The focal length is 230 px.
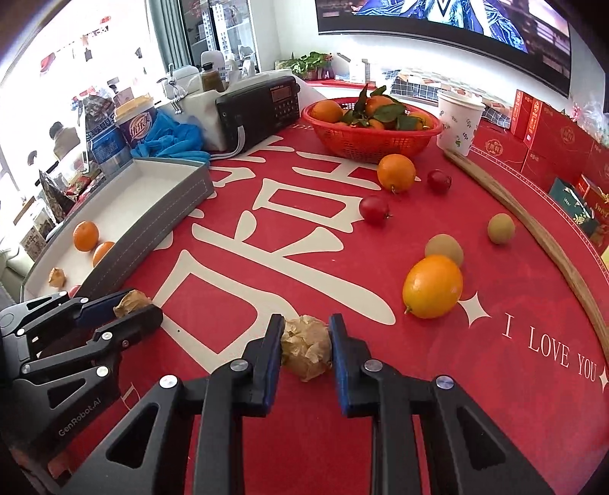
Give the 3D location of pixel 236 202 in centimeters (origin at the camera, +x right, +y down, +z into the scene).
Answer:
(-6.8, -5.6, 21.5)

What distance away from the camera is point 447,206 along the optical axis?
186 millimetres

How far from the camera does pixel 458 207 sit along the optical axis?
0.608ft

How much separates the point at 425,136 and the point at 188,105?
310mm

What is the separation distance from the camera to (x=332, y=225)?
0.18 metres

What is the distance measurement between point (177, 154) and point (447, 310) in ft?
1.12

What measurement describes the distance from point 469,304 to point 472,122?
248mm

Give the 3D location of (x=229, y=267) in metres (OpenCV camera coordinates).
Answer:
(-0.056, 0.005, 0.165)

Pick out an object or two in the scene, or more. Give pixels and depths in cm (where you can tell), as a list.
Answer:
- orange (396, 172): 18.0 cm
- black radio (259, 108): 27.1 cm
- orange-yellow citrus (432, 286): 10.8 cm
- wooden stick (533, 227)
- paper cup (459, 122): 21.5 cm

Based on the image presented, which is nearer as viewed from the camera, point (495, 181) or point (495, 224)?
point (495, 224)

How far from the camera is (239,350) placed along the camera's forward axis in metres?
0.12

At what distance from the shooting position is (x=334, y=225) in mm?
181

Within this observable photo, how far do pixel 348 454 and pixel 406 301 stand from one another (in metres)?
0.09

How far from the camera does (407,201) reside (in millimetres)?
194

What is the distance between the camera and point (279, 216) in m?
0.20

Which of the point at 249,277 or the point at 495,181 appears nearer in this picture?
the point at 249,277

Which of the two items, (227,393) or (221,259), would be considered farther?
(221,259)

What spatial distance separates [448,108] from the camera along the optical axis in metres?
0.21
